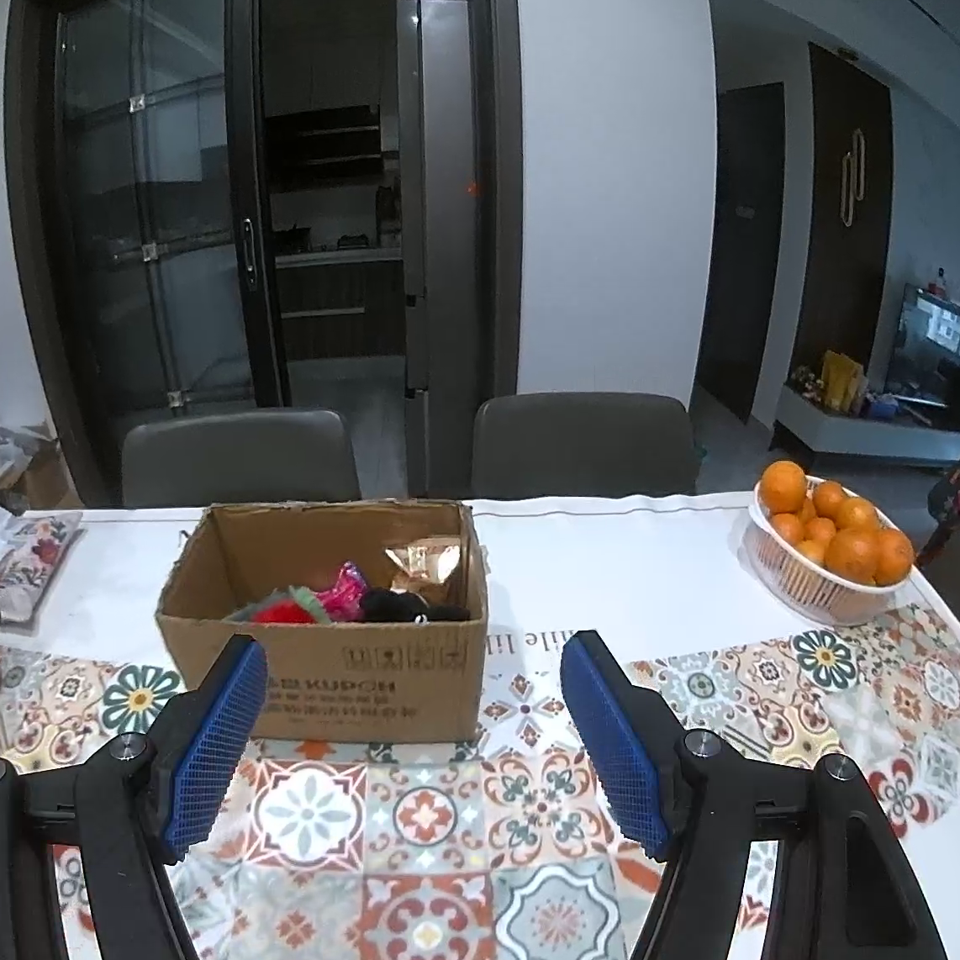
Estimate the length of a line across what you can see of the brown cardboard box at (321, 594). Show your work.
Physical size: about 20.0 cm
Edges: (321, 503), (321, 739)
Size in the image = 739 - 503 = 236 px
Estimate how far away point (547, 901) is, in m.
0.280
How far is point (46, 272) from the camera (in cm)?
127.2
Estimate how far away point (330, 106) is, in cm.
257.9
